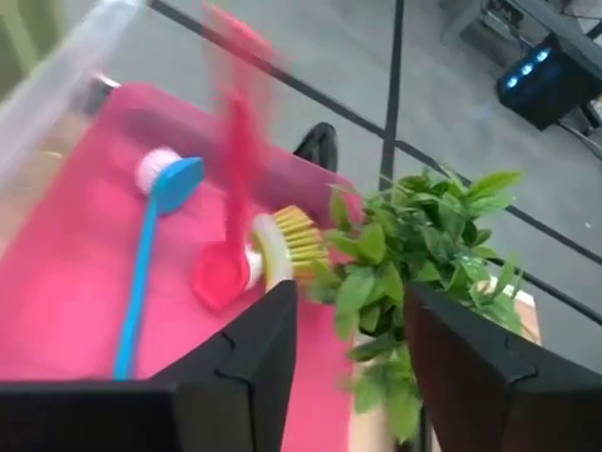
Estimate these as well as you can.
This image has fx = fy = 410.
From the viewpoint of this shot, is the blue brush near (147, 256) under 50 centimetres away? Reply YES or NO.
YES
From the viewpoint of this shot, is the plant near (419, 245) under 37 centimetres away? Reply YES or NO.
YES
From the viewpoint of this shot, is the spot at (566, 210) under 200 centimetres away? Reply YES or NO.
NO
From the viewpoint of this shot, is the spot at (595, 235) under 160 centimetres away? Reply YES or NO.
NO
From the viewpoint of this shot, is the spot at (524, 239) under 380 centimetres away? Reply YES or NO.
YES
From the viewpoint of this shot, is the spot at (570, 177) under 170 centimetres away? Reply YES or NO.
NO
